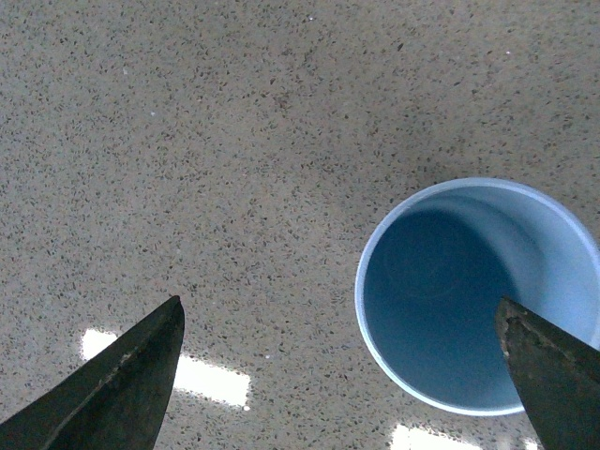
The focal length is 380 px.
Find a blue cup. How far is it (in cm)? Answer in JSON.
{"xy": [467, 243], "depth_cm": 21.7}
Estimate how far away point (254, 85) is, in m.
0.242
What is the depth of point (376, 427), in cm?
22.7
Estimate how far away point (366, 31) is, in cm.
23.2
